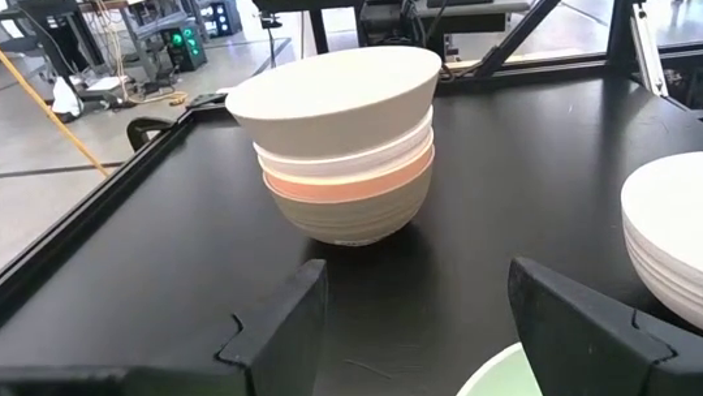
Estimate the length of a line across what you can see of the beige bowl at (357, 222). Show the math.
Physical size ~ 11.6 cm
Edges: (283, 212), (421, 201)
Apparent size = sqrt((421 - 283)**2 + (212 - 201)**2) = 138 px
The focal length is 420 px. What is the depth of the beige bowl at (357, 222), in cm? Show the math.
Depth = focal length * physical size / apparent size = 420 * 11.6 / 138 = 35.3 cm
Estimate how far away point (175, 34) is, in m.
5.20
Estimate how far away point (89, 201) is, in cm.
50.9
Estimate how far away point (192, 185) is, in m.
0.54
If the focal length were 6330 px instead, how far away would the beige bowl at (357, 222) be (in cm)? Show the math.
Depth = focal length * physical size / apparent size = 6330 * 11.6 / 138 = 532.1 cm
